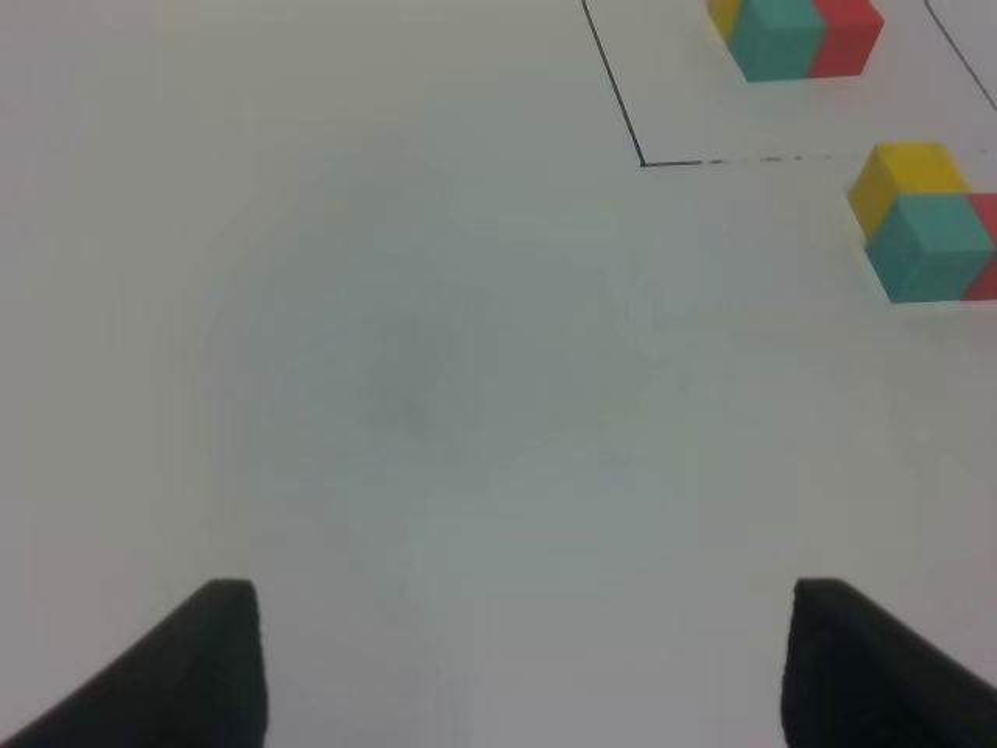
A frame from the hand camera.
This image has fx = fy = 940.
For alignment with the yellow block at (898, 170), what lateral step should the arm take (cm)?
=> Right 19.9 centimeters
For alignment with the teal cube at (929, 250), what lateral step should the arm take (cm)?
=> Right 20.1 centimeters
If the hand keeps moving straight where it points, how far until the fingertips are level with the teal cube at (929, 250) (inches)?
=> 13.5 inches
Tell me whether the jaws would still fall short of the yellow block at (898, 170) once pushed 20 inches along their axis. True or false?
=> False
